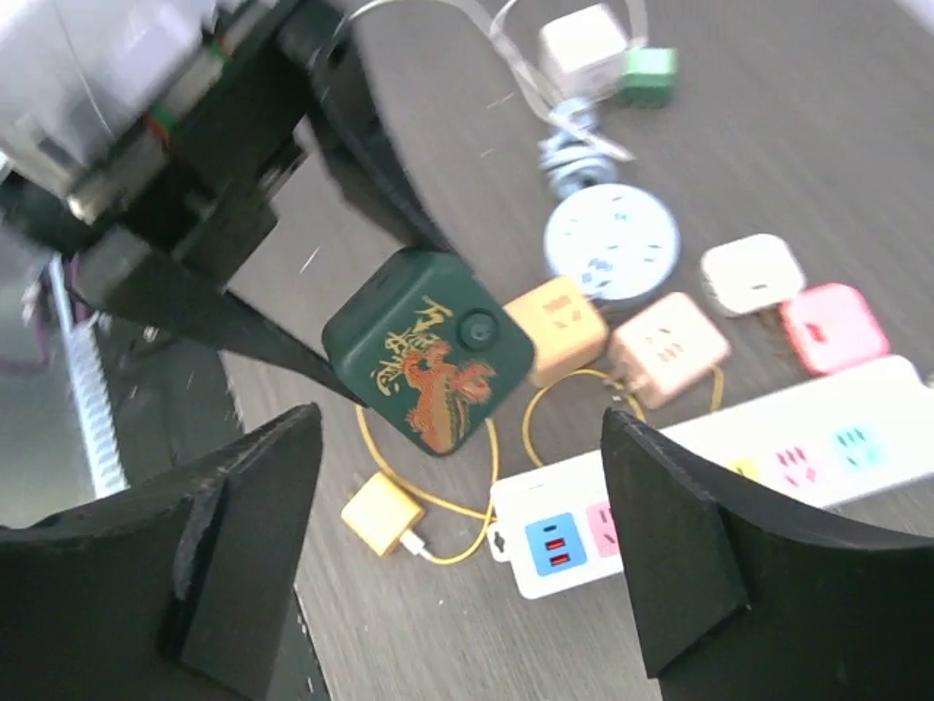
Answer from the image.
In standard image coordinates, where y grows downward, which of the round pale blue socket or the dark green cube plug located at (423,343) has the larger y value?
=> the dark green cube plug
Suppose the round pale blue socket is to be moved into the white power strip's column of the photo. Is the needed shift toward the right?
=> yes
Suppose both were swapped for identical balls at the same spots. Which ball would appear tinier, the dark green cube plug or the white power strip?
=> the white power strip
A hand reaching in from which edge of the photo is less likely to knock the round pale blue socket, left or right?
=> left
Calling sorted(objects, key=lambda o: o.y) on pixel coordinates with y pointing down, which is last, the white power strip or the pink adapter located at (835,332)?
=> the white power strip
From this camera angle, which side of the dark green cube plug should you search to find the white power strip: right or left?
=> right
